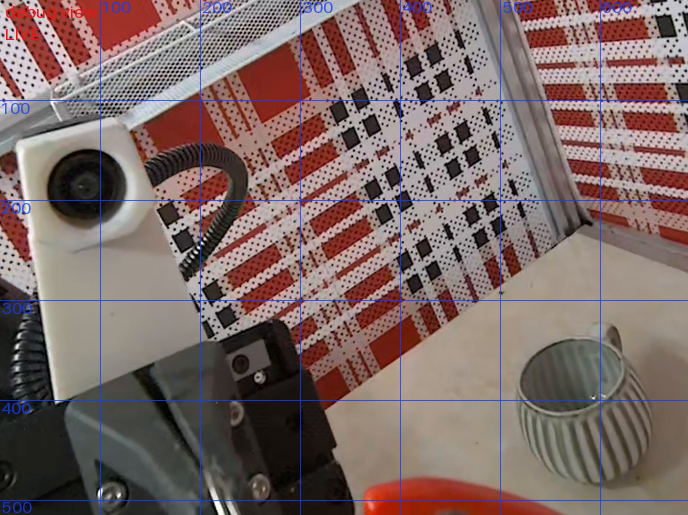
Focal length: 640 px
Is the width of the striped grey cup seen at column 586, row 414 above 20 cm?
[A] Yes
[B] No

[B] No

